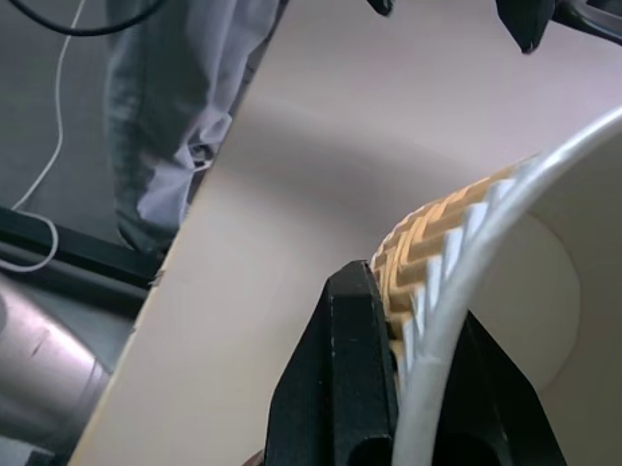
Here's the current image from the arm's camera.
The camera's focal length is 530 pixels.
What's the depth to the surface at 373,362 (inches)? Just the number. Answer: 2.5
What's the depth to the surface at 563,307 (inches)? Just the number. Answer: 5.2
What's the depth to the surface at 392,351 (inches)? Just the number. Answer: 2.7
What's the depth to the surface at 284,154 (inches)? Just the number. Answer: 14.7
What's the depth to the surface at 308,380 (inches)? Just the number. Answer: 2.6
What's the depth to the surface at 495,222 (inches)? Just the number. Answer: 2.3
